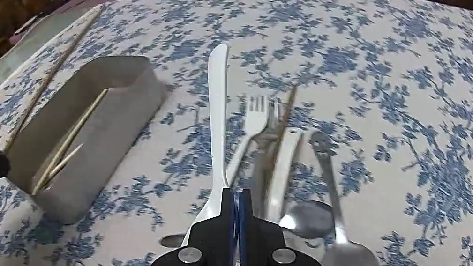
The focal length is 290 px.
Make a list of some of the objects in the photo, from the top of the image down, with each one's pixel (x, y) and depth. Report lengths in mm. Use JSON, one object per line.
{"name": "white plastic knife", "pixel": [217, 63], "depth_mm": 168}
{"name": "gray rectangular box", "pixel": [134, 93], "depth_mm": 296}
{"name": "white plastic fork", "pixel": [257, 110], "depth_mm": 305}
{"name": "wooden chopstick", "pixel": [270, 163], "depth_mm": 247}
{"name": "metal fork", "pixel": [257, 183], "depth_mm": 238}
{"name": "metal spoon", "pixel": [313, 219], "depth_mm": 212}
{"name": "metal spoon", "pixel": [175, 240], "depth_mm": 217}

